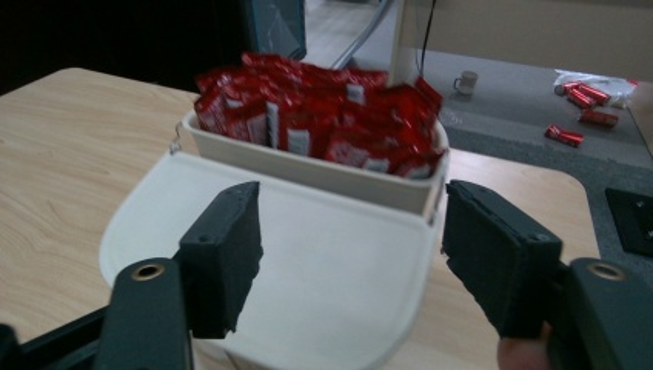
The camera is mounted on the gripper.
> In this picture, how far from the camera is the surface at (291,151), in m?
Maybe 0.19 meters.
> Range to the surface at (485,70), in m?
The depth is 2.02 meters.
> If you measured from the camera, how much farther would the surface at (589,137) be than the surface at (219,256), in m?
Around 1.45 meters deeper.
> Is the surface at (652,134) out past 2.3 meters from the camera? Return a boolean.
false
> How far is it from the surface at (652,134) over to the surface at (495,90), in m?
That's roughly 0.71 meters.
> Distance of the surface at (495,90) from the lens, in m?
Approximately 1.85 meters.
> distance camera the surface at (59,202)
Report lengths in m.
Its depth is about 0.35 meters.
